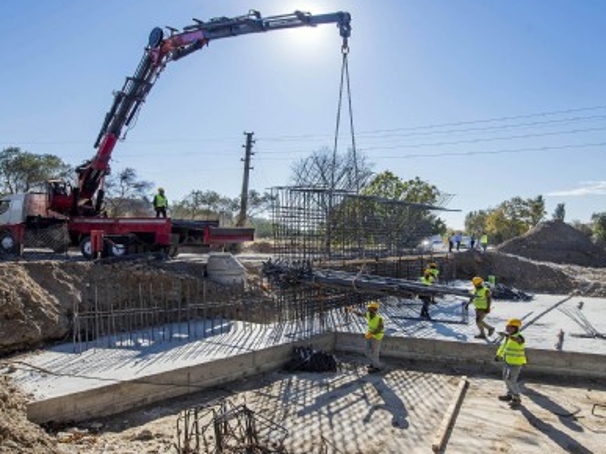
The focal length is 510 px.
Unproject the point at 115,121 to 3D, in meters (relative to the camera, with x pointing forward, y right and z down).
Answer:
(14.94, -5.22, -2.97)

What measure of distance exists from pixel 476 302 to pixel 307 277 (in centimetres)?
342

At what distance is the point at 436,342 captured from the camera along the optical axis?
9973 mm

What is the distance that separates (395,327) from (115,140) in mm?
9603

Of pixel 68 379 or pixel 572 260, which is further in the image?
pixel 572 260

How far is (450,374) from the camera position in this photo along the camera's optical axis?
9.34m

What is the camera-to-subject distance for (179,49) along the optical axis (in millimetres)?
14613

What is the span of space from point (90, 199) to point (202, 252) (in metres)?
8.63

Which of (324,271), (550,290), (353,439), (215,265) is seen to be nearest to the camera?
(353,439)

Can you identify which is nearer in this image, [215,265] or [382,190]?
[215,265]

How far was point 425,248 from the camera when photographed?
68.3ft

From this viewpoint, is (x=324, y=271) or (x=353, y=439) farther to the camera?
(x=324, y=271)

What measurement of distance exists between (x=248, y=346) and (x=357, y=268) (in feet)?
16.4

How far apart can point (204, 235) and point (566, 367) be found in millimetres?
9923

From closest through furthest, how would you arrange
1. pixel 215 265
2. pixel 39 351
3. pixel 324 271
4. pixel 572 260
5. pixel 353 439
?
1. pixel 353 439
2. pixel 39 351
3. pixel 324 271
4. pixel 215 265
5. pixel 572 260

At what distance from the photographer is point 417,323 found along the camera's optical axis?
38.3ft

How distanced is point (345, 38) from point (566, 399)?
8.81 meters

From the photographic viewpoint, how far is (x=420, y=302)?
14409mm

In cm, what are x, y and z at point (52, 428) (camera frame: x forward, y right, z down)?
(653, -305, 248)

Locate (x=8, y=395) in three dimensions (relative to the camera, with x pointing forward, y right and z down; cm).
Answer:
(608, -331, 191)

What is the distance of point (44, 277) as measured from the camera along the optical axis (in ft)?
35.5

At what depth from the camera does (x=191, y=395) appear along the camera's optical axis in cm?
812

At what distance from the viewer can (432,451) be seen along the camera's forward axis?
5952mm
